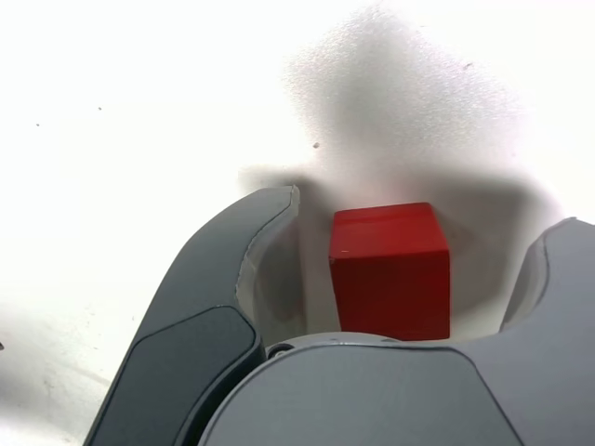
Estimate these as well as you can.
Operator: Estimate the distance between the camera and the surface at [217, 50]. (Unit: cm)
Robot: 13.7 cm
Operator: I'd like the distance from the camera to the surface at [560, 85]. (Unit: cm)
Robot: 12.5 cm
Operator: From the camera, how far is the surface at [426, 249]? (Unit: cm)
Robot: 12.0 cm
Operator: How far apart are the surface at [447, 219] and the surface at [426, 249] in real space, point to point? (Unit: cm)
Robot: 4.1 cm
Operator: The surface at [174, 151] or the surface at [400, 51], which one's closer?
Robot: the surface at [400, 51]
Operator: Work out how far the surface at [447, 219] is from the camera's viewpoint. (Unit: cm)
Robot: 15.4 cm
